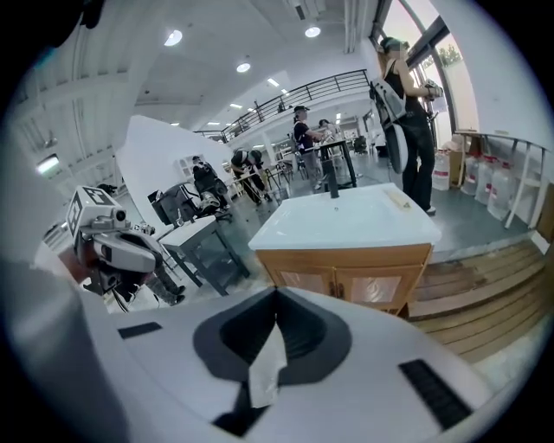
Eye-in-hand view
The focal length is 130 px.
What is the distance between the point at <170, 173> and the sink located at <346, 218>, measured point to point? Measure in m. 4.2
Tell me: the point at <170, 173> or the sink located at <346, 218>, which is nearer the camera? sink located at <346, 218>
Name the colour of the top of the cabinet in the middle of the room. White
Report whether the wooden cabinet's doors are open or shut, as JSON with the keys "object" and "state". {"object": "wooden cabinet doors", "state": "shut"}
So which is further, the point at <339, 119> or the point at <289, 269>? point at <339, 119>
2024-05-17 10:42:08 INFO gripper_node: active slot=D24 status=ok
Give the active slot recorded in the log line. D24
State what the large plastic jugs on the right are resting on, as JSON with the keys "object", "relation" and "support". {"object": "large plastic jugs", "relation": "on", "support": "floor"}
